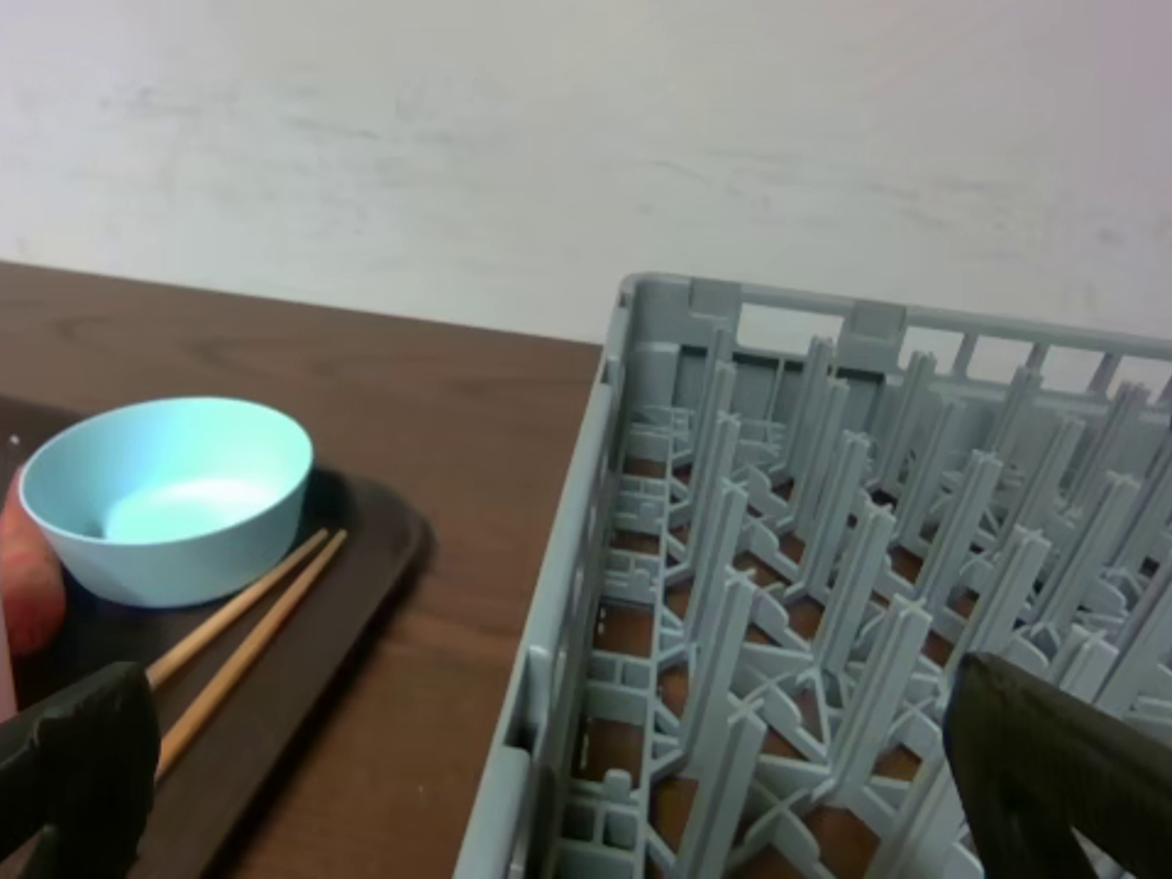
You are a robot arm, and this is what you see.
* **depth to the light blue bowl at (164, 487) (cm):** 38.6
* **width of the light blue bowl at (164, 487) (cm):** 11.1
